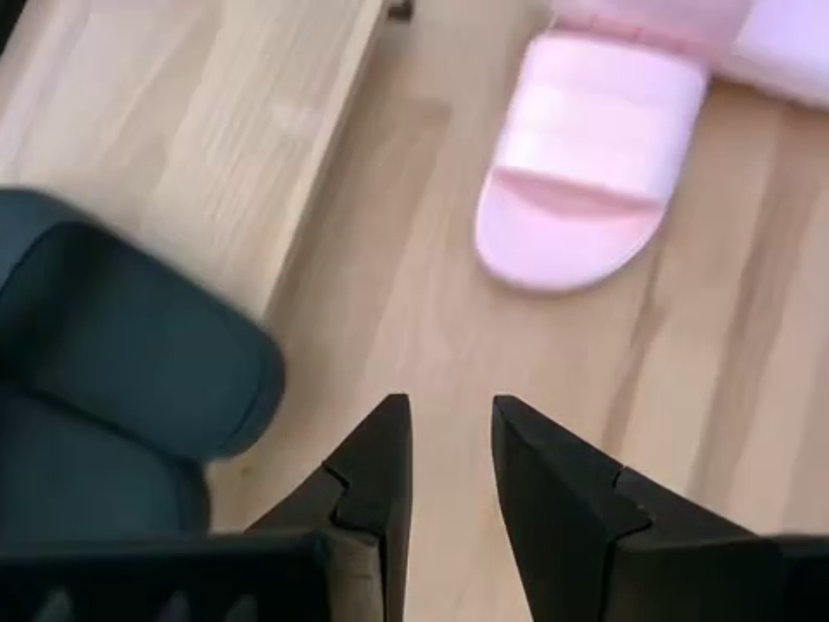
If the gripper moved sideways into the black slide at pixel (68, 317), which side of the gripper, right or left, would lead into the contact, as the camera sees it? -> Left.
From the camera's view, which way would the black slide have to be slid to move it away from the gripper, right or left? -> Left.
